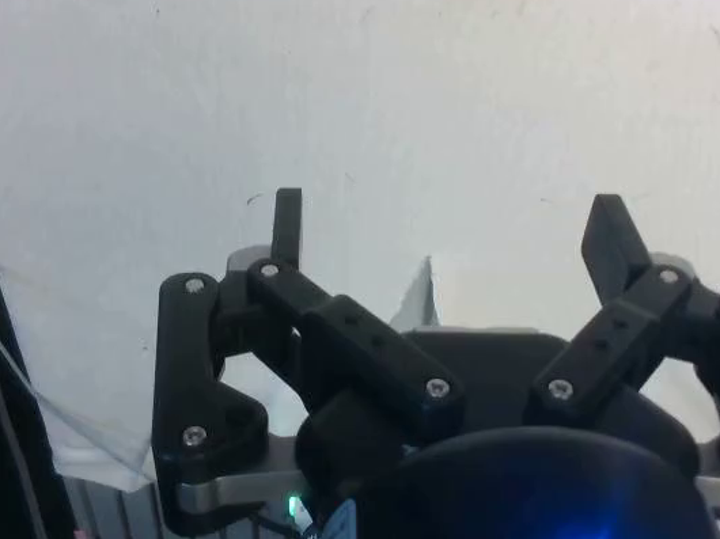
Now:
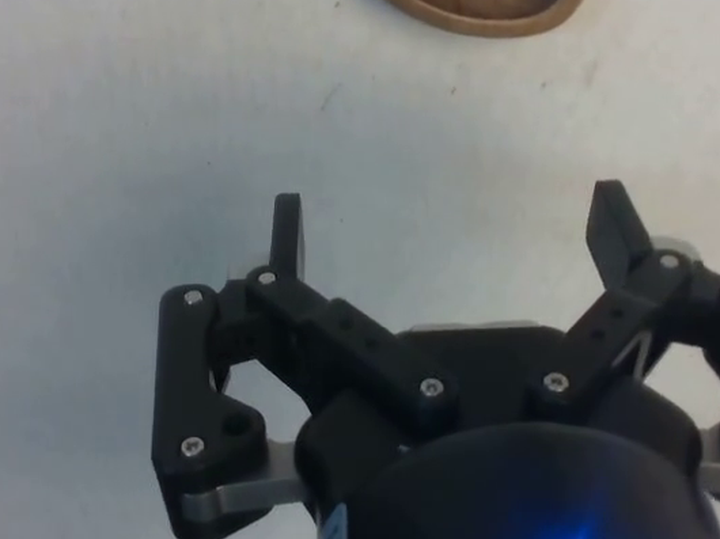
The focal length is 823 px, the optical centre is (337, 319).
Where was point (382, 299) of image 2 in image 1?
[391, 146]
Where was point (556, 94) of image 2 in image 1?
[502, 17]
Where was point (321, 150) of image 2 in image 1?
[360, 45]
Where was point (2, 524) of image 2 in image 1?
[124, 300]
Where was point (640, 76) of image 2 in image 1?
[552, 9]
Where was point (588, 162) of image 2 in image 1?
[521, 61]
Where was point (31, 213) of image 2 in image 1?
[177, 78]
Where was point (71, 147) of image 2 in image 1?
[208, 37]
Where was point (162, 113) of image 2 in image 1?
[266, 18]
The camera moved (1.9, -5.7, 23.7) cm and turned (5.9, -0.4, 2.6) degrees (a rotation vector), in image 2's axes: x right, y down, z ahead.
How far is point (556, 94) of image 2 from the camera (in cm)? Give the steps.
Same point in image 1: (502, 17)
Lens distortion: small
With the camera's turn undone = (502, 17) rotated by (-5.9, 0.4, -2.6) degrees = (491, 103)
Disparity in x = 491 - 556 = -65 px
Pixels from centre = 491 - 337 = 154 px
Depth = (focal length * move right - pixels from centre * move ahead) / disparity = (823 * 1.9 - 154 * 23.7) / (-65) = (1563.7 - 3649.8) / (-65) = -2086.1 / (-65) = 32.1 cm
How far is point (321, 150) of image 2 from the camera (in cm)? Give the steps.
Same point in image 1: (360, 45)
Lens distortion: small
With the camera's turn undone = (360, 45) rotated by (-5.9, 0.4, -2.6) degrees = (355, 135)
Disparity in x = 355 - 321 = 34 px
Pixels from centre = 355 - 337 = 18 px
Depth = (focal length * move right - pixels from centre * move ahead) / disparity = (823 * 1.9 - 18 * 23.7) / 34 = (1563.7 - 426.6) / 34 = 1137.1 / 34 = 33.4 cm
